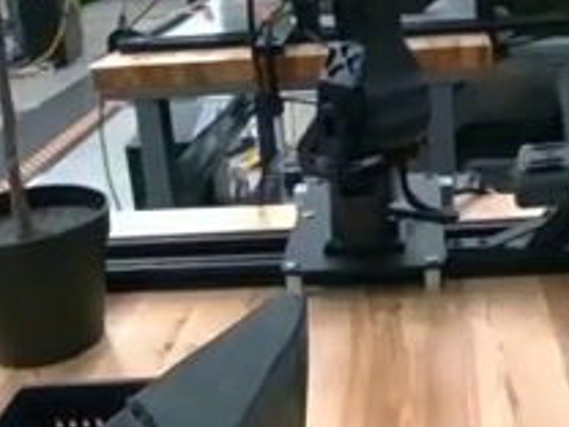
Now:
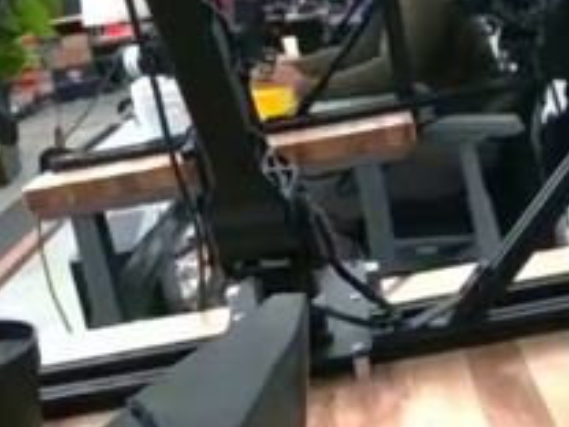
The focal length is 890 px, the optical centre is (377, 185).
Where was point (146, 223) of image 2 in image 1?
[204, 118]
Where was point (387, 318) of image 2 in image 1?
[461, 234]
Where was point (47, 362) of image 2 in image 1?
[113, 234]
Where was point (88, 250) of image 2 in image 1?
[149, 135]
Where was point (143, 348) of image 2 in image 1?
[203, 234]
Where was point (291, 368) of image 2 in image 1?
on the gripper
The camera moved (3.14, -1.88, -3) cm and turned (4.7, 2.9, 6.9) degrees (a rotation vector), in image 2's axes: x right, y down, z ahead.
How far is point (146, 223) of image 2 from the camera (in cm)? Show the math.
In image 1: (204, 118)
Lens distortion: small
Corrected for the turn = (204, 118) rotated by (-4.7, -2.9, -6.9) degrees = (155, 215)
Shift in x = 155 - 146 = 9 px, too small to triangulate
Depth by eye ≈ 206.5 cm
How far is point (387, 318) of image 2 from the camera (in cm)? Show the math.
In image 1: (461, 234)
Lens distortion: small
Corrected for the turn = (461, 234) rotated by (-4.7, -2.9, -6.9) degrees = (426, 299)
Shift in x = 426 - 387 = 39 px
Pixels from centre = 426 - 377 = 49 px
Depth = (focal length * move right - pixels from centre * move ahead) / shift = (890 * 3.14 - 49 * (-3)) / 39 = (2794.6 - (-147)) / 39 = 2941.6 / 39 = 75.4 cm
